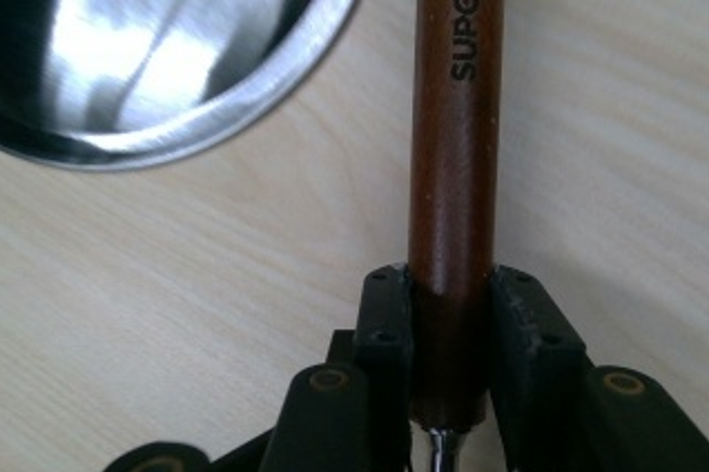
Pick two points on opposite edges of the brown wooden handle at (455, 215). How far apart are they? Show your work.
True span ≈ 1.5 cm
Edges: (411, 214), (493, 217)
Apparent span = sqrt((493 - 411)^2 + (217 - 214)^2) = 82 px
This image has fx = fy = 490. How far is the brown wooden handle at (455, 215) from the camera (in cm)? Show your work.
Distance from the camera = focal length * true span / apparent span = 490 * 1.5 / 82 = 9.0 cm
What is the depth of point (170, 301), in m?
0.13
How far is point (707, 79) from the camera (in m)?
0.12
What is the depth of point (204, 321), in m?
0.13
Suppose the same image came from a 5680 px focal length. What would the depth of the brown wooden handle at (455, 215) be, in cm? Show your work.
Distance from the camera = focal length * true span / apparent span = 5680 * 1.5 / 82 = 103.9 cm
